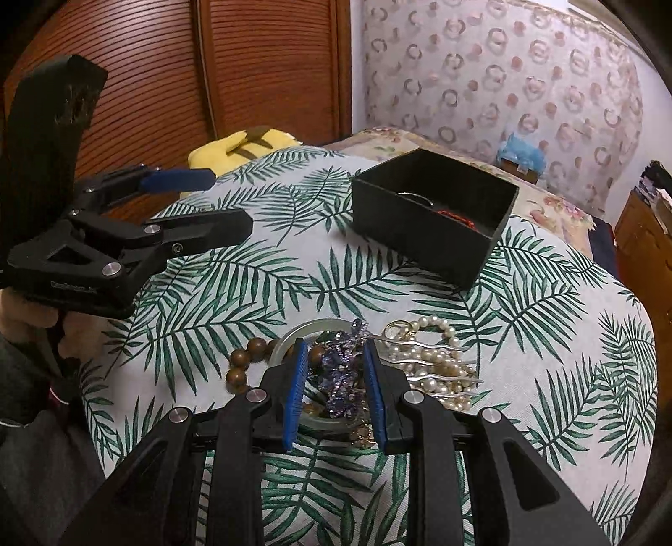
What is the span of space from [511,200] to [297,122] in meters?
1.098

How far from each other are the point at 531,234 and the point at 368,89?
2.248 m

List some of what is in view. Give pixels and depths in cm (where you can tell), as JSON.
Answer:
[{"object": "black box", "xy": [433, 214], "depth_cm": 17.2}, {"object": "pale bangle", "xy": [290, 340]}]

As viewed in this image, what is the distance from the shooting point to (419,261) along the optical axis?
211mm

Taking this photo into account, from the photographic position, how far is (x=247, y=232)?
0.119 metres

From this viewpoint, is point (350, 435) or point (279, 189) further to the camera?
point (279, 189)

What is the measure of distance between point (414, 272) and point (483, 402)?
0.118 metres

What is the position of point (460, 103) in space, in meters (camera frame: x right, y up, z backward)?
(0.944, 1.361, -1.429)

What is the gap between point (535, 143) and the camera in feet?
4.099

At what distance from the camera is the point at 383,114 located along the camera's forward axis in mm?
1877

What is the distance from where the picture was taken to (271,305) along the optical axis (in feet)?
0.636

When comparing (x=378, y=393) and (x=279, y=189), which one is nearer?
(x=378, y=393)

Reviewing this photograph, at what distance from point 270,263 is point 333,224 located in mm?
77

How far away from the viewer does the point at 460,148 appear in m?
1.680

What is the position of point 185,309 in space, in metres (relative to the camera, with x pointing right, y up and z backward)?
(-0.128, -0.022, -0.194)

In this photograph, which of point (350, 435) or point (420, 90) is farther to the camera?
point (420, 90)

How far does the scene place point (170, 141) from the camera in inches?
25.36

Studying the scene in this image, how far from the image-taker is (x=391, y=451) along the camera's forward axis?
2.61 inches
